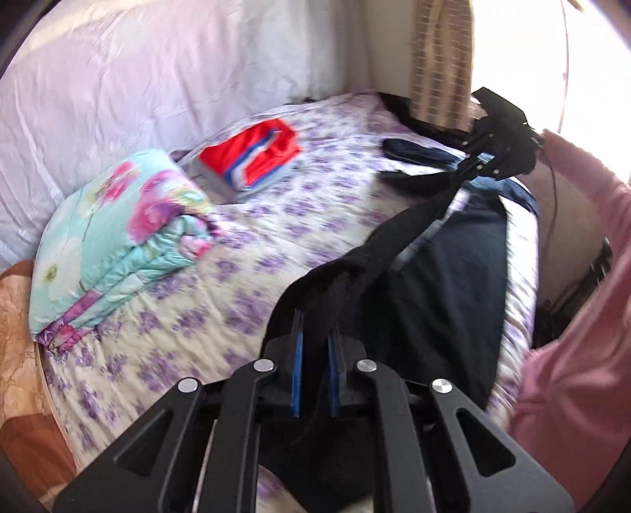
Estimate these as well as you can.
How far away does the spot at pixel (120, 311) sit from the point where this was shot? Reply in plain English.
Answer: The distance from the camera to the spot at pixel (120, 311) is 301 mm.
Please compare the spot at pixel (291, 408) and the spot at pixel (242, 184) and say which is nearer to the camera. Reply in plain English.
Answer: The spot at pixel (291, 408) and the spot at pixel (242, 184) differ in depth, and the closer of them is the spot at pixel (291, 408).
What is the direct line distance between the spot at pixel (284, 223) and the spot at pixel (291, 408)? Reply in plain English.
Answer: In the real scene, the spot at pixel (284, 223) and the spot at pixel (291, 408) are separated by 433 mm, point to point.
Out of the spot at pixel (204, 224) and the spot at pixel (312, 221), which one is the farther away? Reply in plain English.
Answer: When the spot at pixel (204, 224) and the spot at pixel (312, 221) are compared by camera distance, the farther is the spot at pixel (312, 221).
Where along the depth axis is the spot at pixel (284, 223), counting from the camera? Reply in plain English.
Answer: As far as I can tell, the spot at pixel (284, 223) is 477 mm from the camera.
